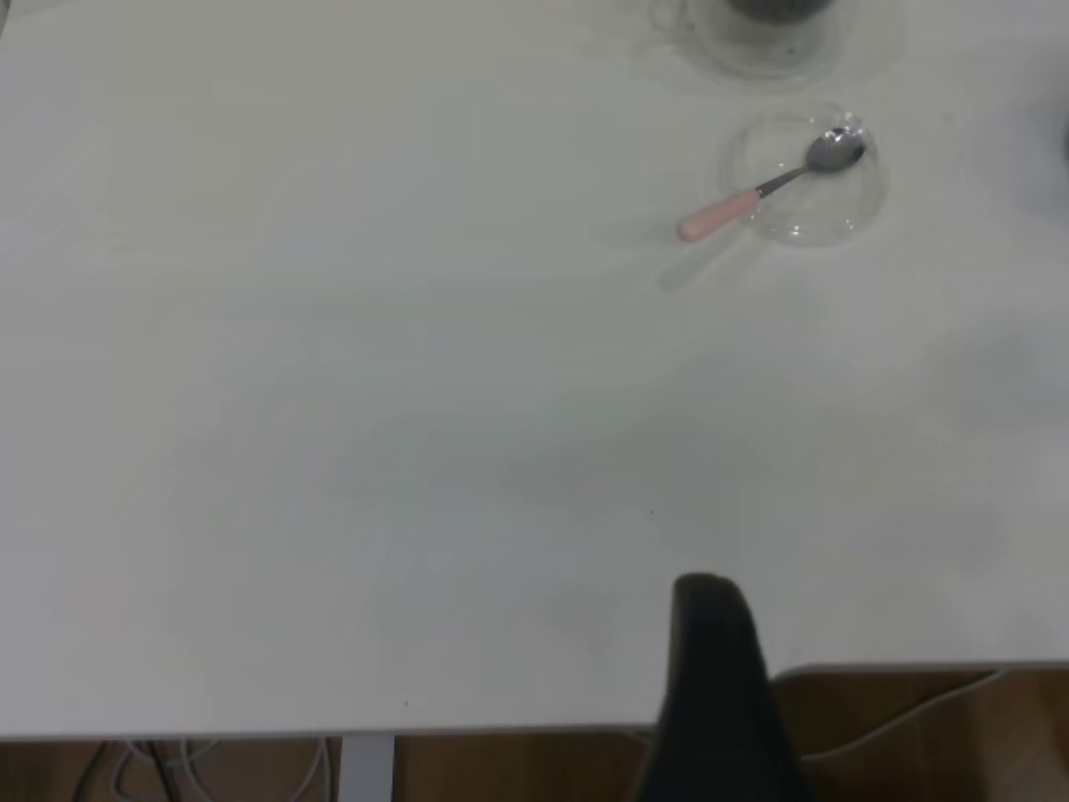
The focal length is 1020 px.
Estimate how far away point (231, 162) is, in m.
0.59
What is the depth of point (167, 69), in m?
0.62
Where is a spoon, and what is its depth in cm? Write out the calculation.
Pixel: (837, 149)
Edges: (677, 229), (862, 137)
Span in pixels = sqrt((862 - 677)^2 + (229 - 137)^2) = 207 px
True span ≈ 12.2 cm
Depth = focal length * true span / span in pixels = 1020 * 12.2 / 207 = 60.1 cm
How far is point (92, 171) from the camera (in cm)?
58.9
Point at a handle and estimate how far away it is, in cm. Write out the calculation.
Pixel: (707, 221)
Edges: (678, 236), (760, 194)
Span in pixels = sqrt((760 - 678)^2 + (236 - 194)^2) = 92 px
True span ≈ 5.3 cm
Depth = focal length * true span / span in pixels = 1020 * 5.3 / 92 = 58.8 cm
